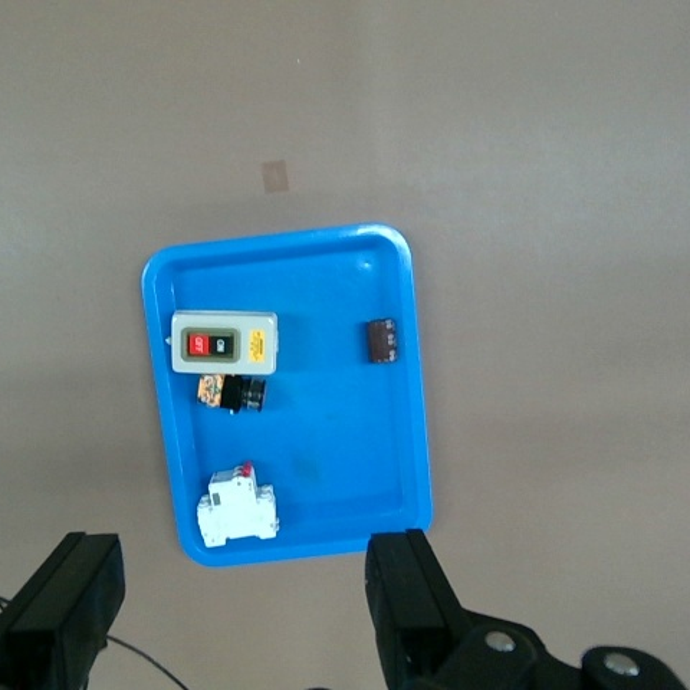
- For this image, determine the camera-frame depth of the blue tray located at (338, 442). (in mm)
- about 591 mm
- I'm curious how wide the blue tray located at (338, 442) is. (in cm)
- about 26.2 cm
